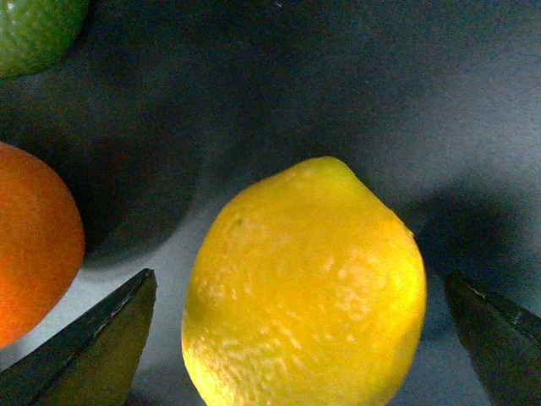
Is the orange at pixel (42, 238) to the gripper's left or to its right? Left.
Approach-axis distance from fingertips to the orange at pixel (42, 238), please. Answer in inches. Approximately 1.2 inches.
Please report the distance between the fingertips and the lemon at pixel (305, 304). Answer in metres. Approximately 0.026 metres.
